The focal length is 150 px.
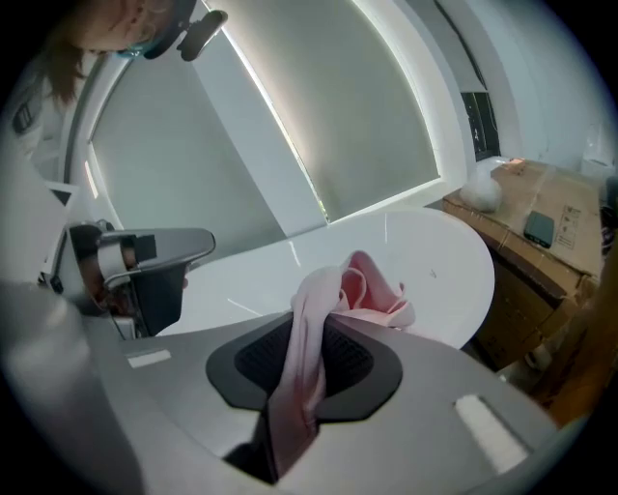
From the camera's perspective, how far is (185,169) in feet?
2.15

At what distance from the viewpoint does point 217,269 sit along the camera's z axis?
688 mm

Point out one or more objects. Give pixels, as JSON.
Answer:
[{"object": "cloth", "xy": [302, 373]}]

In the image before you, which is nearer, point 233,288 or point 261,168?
point 261,168

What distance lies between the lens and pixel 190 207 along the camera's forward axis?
0.76 meters

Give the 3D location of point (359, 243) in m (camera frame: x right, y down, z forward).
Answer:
(0.196, 0.004, 0.551)

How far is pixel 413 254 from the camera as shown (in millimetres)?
435

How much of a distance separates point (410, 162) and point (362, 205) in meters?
0.38

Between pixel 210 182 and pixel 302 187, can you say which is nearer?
pixel 302 187

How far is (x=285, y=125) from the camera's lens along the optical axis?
1.932 ft

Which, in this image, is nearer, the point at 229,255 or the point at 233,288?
the point at 233,288

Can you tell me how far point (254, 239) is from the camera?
870 mm

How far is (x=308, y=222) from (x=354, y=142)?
1.539 feet

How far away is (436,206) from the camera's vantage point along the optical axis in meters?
0.56

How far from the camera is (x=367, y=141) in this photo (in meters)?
0.62

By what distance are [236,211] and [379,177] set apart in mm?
823

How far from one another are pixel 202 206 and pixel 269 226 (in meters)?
0.45

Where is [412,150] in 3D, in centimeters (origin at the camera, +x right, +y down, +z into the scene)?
(56.7, -50.3, 62.2)
